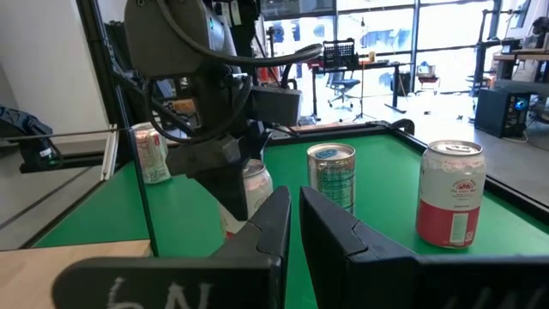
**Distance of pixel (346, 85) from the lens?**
~4057 millimetres.

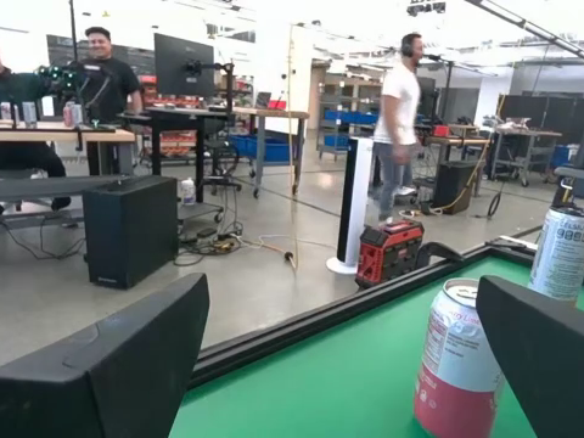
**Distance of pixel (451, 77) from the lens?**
~4917 millimetres.

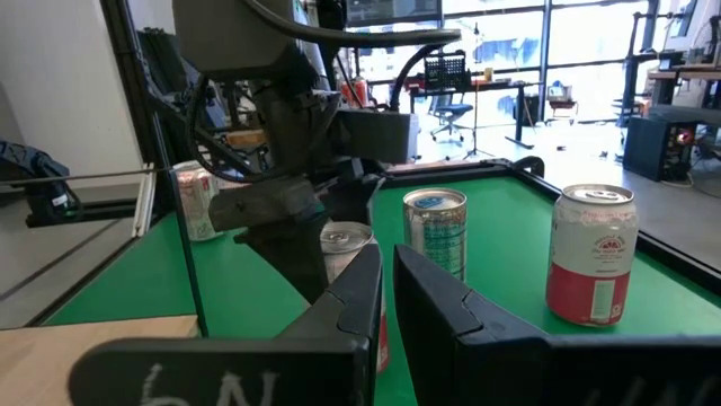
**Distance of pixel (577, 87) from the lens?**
~4121 millimetres.

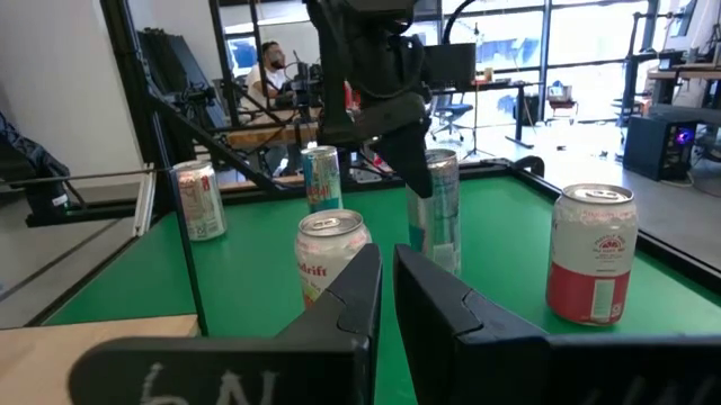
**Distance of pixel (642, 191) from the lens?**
~2996 millimetres.

